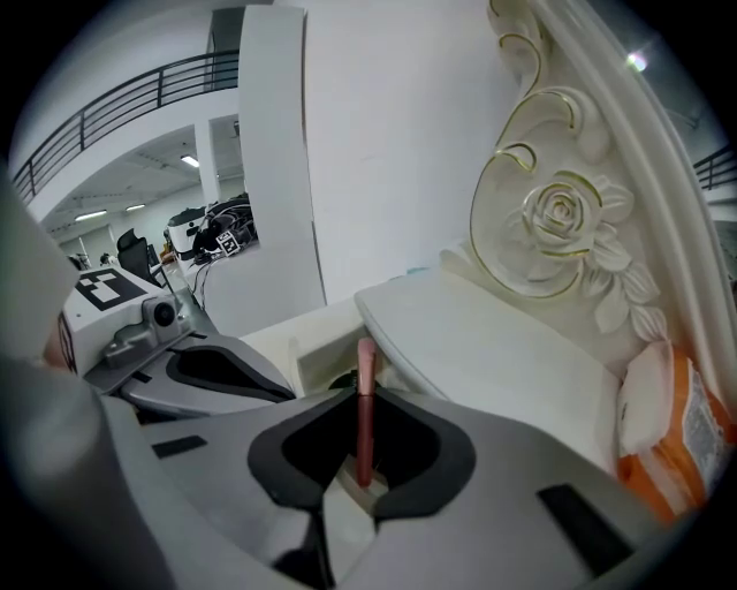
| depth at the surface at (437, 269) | 21.3 centimetres |
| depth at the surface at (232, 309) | 70.3 centimetres |
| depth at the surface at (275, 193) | 59.0 centimetres |
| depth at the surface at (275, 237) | 68.0 centimetres |
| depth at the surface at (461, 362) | 10.2 centimetres |
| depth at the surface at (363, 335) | 16.6 centimetres |
